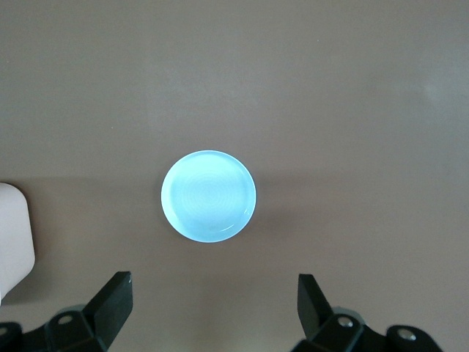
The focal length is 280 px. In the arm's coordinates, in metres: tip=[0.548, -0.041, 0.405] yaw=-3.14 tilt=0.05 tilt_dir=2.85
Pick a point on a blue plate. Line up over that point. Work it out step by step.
Blue plate: pixel (209, 188)
Going straight down, the gripper lands at: (218, 180)
Gap right in the image ≈ -0.019 m
Gap up in the image ≈ -0.016 m
Image right, in the arm's axes = (cos(yaw), sin(yaw)) = (cos(-3.14), sin(-3.14)) = (-1.000, -0.002)
Image up, in the arm's axes = (-sin(yaw), cos(yaw)) = (0.002, -1.000)
Move = gap right × image right + gap up × image up = -0.019 × (-1.000, -0.002) + (-0.016) × (0.002, -1.000) = (0.019, 0.016) m
New position = tip + move = (0.548, -0.041) + (0.019, 0.016) = (0.567, -0.025) m
Distance to move = √(0.019² + 0.016²) = 0.025 m
Lined up before the move (within 0.02 m)? 0.025 ≥ 0.02, so no
